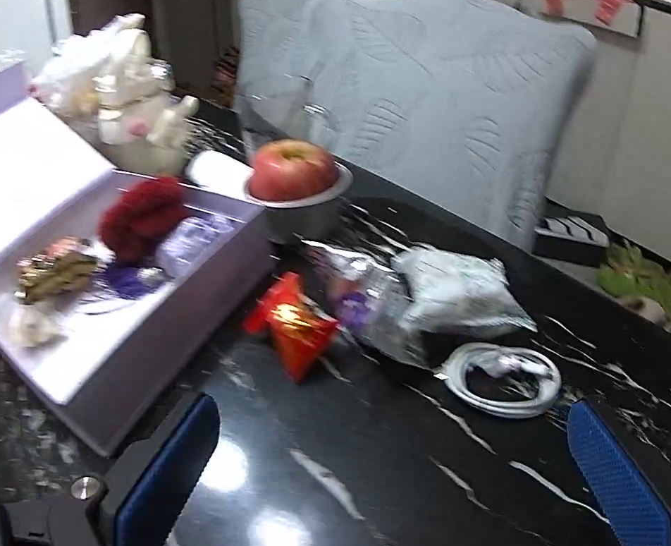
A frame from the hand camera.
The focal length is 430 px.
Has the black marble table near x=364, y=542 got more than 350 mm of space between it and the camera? no
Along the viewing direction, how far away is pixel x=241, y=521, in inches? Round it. 8 in
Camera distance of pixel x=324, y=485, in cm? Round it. 23 cm
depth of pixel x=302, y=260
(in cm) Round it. 38 cm
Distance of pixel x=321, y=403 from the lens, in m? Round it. 0.27 m
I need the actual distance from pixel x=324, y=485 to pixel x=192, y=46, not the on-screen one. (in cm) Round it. 368 cm
